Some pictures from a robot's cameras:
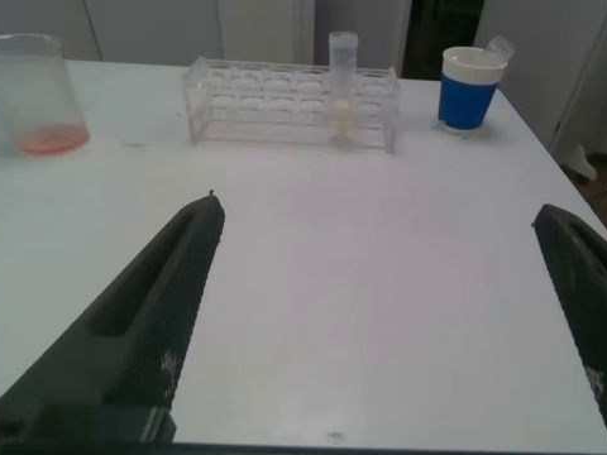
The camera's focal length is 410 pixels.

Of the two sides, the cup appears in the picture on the right.
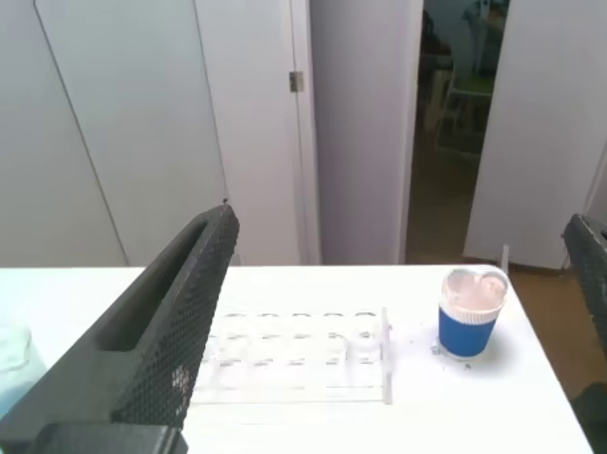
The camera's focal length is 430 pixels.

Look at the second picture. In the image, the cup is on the right.
